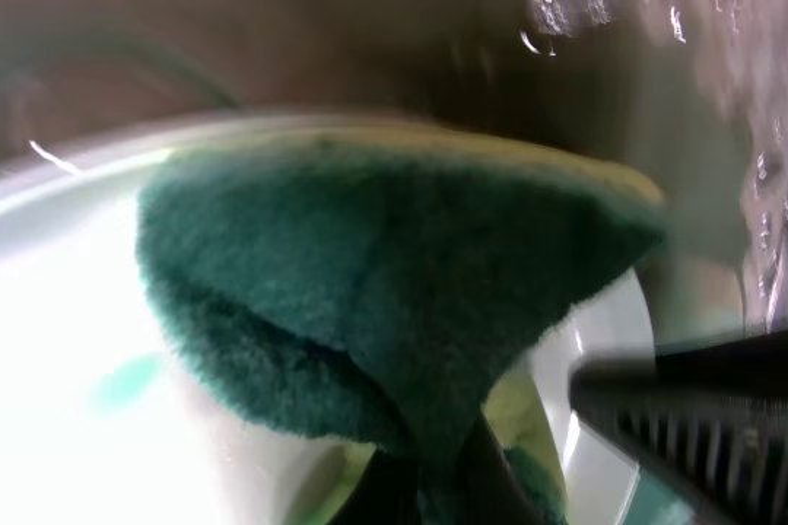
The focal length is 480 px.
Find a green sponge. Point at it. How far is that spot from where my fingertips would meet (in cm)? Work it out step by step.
Where the fingertips would meet: at (436, 431), depth ≈ 9.5 cm
Green sponge: at (368, 257), depth ≈ 8.8 cm
Ahead = object depth - fingertip depth = 8.8 - 9.5 = -0.7 cm
Right of the fingertips ≈ -1.3 cm
Down from the fingertips ≈ -3.5 cm
Straight-line distance = sqrt(ahead^2 + right^2 + down^2) = sqrt((-0.7)^2 + (-1.3)^2 + (-3.5)^2) = 3.8 cm
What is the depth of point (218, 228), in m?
0.081
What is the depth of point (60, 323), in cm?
7.3
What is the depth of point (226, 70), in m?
0.075
